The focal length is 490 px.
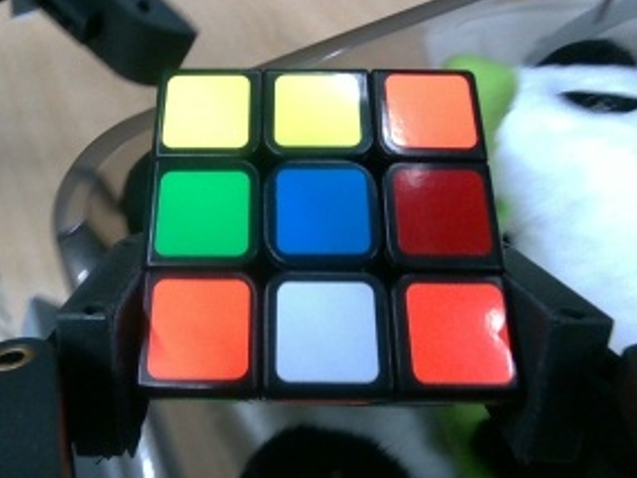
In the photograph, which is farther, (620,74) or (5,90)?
(5,90)

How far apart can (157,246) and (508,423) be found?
64 mm

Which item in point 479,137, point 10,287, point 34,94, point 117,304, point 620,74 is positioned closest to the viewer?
point 117,304

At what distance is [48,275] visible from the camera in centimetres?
26.3

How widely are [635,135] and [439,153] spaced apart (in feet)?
0.308

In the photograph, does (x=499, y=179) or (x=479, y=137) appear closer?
(x=479, y=137)

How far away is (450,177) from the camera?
0.088 m

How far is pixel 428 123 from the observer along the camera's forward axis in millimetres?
91

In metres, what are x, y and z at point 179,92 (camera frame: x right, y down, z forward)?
(-0.026, -0.027, 0.088)

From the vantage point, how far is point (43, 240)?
276 millimetres

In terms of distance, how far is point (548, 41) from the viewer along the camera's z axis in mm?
334

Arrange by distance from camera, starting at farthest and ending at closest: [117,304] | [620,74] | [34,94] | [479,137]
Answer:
[34,94] → [620,74] → [479,137] → [117,304]

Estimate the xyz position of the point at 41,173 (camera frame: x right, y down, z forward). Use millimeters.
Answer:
(-185, -44, 304)

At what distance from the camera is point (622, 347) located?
0.141 metres

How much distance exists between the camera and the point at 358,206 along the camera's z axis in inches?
3.33

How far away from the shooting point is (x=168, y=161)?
3.28 inches

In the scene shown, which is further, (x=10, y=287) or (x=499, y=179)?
(x=10, y=287)

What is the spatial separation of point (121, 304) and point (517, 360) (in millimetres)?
60

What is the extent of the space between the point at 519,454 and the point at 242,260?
0.053 metres

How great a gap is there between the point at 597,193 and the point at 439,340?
0.296 ft

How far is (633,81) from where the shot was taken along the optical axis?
17.9 cm

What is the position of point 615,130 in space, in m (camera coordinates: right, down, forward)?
(0.085, -0.031, 0.152)

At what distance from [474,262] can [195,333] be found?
0.153ft
